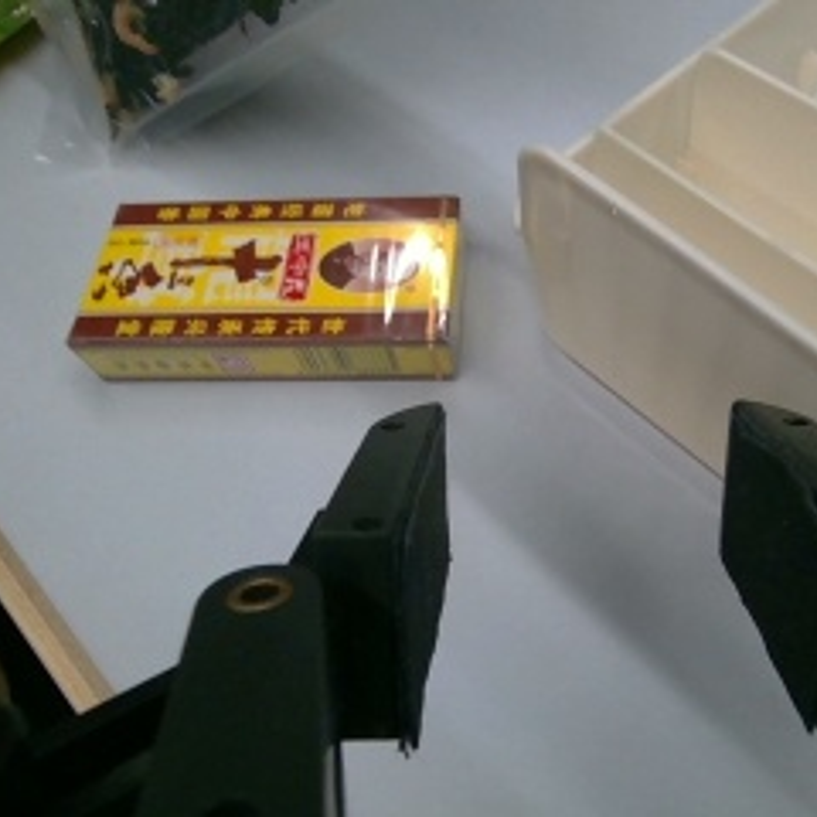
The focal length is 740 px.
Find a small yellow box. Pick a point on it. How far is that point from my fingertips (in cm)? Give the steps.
Where the fingertips would meet: pixel (581, 451), depth: about 11.2 cm
Small yellow box: pixel (270, 284), depth: about 23.4 cm
Forward = object depth - fingertip depth = 23.4 - 11.2 = 12.2 cm
Right of the fingertips: about -8.9 cm
Down from the fingertips: about -4.6 cm
Straight-line distance = sqrt(forward^2 + right^2 + down^2) = sqrt(12.2^2 + (-8.9)^2 + (-4.6)^2) = 15.8 cm
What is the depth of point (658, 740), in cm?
18.6
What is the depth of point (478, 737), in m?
0.189
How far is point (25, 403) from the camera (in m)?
0.245
